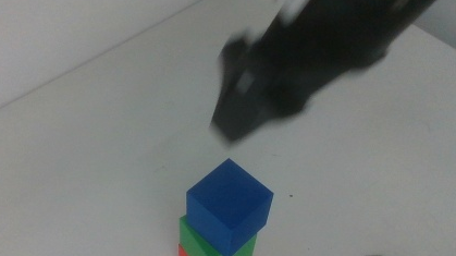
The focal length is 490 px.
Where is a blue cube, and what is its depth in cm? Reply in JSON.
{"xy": [228, 198], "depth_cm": 38.1}
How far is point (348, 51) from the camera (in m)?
0.241
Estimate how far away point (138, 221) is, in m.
0.550
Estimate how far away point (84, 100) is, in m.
0.670
